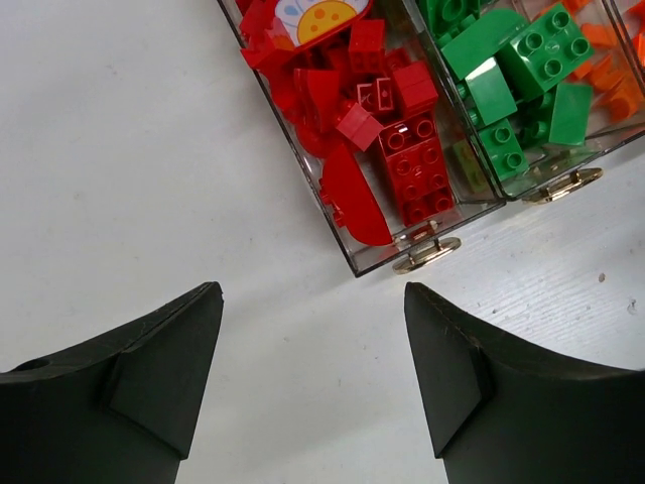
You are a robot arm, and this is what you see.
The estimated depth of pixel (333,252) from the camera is 25.3 cm.
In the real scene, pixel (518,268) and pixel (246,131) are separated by 19.3 cm, point to point.
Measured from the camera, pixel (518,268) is 25.0 cm away.
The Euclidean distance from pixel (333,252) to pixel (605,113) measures 18.5 cm.
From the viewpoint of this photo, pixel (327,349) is 25.9 cm away.
